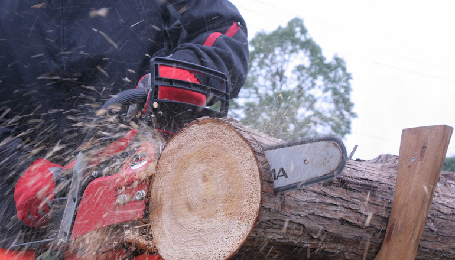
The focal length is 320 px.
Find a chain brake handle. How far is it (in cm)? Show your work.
Position in the image: (205, 87)
Opposite edges: (150, 85), (228, 96)
Size in pixels = √((228 − 150)² + (96 − 85)²) = 79 px
Real size ≈ 14.1 cm
Distance from the camera = focal length × real size ÷ size in pixels = 320 × 14.1 ÷ 79 = 57.1 cm
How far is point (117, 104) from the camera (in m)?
0.56
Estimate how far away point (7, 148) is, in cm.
67.4
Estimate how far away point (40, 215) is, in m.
0.62
